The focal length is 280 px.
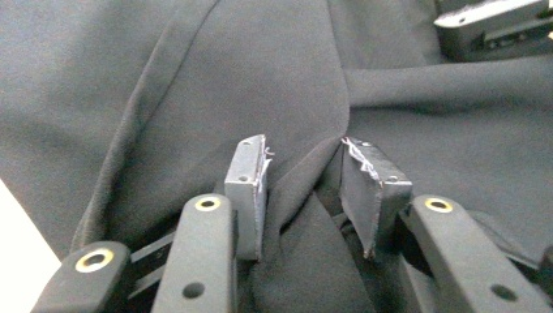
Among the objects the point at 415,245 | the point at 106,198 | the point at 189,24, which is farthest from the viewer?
the point at 189,24

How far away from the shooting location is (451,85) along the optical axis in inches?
4.88

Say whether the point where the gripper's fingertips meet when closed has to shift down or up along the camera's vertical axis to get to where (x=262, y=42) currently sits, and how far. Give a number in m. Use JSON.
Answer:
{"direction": "up", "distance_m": 0.056}

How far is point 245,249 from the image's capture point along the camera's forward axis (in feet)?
0.261

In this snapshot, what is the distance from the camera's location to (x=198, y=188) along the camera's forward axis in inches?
3.94

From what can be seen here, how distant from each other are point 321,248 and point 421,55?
11.5cm

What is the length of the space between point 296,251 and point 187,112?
69 millimetres

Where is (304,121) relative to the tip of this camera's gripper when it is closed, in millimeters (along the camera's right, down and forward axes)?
(2, -17, 9)

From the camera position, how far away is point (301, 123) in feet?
0.393

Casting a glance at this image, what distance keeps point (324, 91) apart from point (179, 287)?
100 mm

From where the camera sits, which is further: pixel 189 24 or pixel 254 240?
pixel 189 24

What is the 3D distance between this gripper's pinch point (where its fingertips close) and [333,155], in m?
0.013

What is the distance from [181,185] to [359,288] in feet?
0.225

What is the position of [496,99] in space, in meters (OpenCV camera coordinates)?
(0.098, -0.025, 0.125)

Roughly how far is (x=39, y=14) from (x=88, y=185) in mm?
94

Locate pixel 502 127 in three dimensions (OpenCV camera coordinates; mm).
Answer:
(103, -13, 128)

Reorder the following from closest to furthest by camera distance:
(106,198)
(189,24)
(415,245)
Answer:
(415,245) → (106,198) → (189,24)

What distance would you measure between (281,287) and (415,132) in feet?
0.294

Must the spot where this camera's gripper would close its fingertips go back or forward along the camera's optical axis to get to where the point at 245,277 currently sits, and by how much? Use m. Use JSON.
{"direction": "back", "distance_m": 0.024}

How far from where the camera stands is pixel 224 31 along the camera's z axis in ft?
0.438

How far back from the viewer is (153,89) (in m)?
0.114

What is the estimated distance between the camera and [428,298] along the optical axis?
6.0 centimetres

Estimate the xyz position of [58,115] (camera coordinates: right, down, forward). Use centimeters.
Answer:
(-7.9, -1.5, 10.2)

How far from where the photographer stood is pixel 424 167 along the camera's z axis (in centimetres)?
11.9

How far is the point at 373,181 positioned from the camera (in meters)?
0.077

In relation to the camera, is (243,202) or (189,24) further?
(189,24)

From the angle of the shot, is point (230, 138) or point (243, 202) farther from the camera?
point (230, 138)
